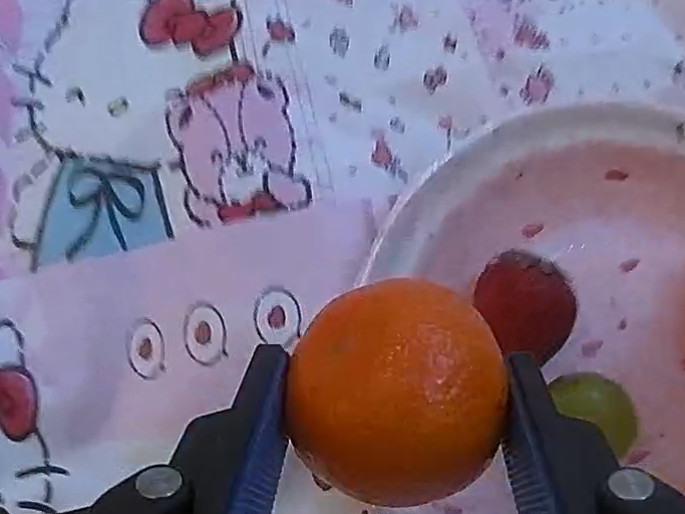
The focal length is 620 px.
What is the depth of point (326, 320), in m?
0.111
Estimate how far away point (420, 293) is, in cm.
11.1
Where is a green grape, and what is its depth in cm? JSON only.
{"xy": [600, 405], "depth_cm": 16.6}
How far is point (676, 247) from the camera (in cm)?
21.7
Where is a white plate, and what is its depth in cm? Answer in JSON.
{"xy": [630, 139], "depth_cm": 21.7}
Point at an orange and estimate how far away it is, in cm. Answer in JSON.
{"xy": [396, 390], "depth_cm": 9.5}
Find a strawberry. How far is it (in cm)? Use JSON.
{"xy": [530, 304], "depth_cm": 17.8}
